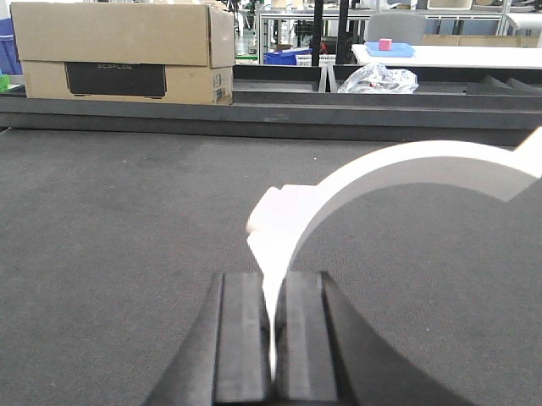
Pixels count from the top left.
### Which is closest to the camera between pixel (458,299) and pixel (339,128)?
The closer one is pixel (458,299).

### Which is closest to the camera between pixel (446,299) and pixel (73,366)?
The closer one is pixel (73,366).

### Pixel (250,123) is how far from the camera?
The camera is 40.6 inches from pixel (250,123).

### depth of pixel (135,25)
Approximately 38.7 inches.

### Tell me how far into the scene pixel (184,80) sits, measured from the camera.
The camera is 40.4 inches from pixel (184,80).

